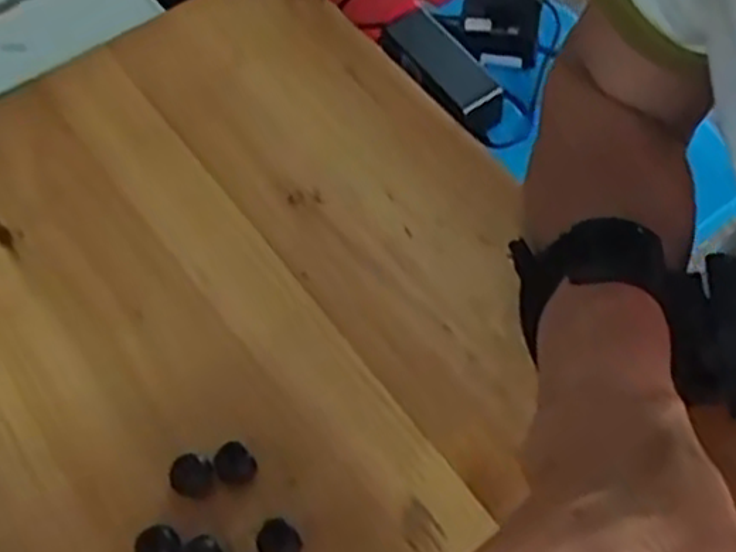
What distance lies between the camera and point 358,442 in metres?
0.36

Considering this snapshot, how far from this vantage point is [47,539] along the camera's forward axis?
1.180 ft

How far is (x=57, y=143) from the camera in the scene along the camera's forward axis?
454 mm

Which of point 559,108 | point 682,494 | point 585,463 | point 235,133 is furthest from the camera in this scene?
point 235,133

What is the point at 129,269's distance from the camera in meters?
0.41

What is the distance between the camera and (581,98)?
38.1 centimetres

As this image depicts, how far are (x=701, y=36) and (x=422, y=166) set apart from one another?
15.2 centimetres

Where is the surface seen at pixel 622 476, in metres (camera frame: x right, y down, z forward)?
(0.059, 0.047, 0.213)

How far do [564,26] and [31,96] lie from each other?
57.7 centimetres

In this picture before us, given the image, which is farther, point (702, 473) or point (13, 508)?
point (13, 508)

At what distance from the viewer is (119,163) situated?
1.462ft

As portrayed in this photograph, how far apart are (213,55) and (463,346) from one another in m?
0.22

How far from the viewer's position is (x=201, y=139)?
461mm

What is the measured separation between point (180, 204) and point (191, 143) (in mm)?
41

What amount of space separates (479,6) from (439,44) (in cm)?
5.7

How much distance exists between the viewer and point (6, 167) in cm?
45.1

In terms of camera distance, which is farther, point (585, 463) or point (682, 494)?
point (585, 463)

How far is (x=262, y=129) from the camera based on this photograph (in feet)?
1.50

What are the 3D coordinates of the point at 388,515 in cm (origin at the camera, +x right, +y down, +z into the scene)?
(0.8, 8.9, 34.7)

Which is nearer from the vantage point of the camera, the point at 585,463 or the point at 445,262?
the point at 585,463

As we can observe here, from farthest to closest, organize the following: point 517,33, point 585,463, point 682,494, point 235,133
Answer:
point 517,33, point 235,133, point 585,463, point 682,494

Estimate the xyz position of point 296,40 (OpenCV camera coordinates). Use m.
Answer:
(-0.038, -0.125, 0.485)

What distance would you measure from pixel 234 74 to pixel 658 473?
337 millimetres
